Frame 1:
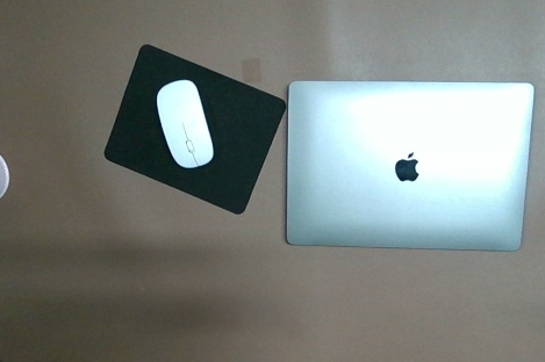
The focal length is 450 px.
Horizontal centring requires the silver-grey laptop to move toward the left.
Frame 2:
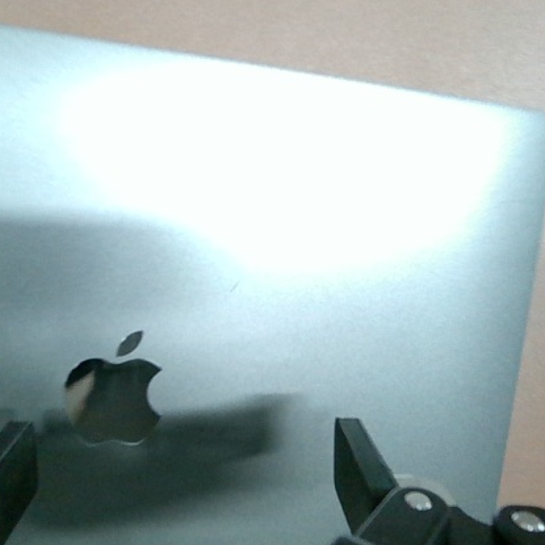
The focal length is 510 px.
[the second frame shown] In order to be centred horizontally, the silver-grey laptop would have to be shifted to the right.
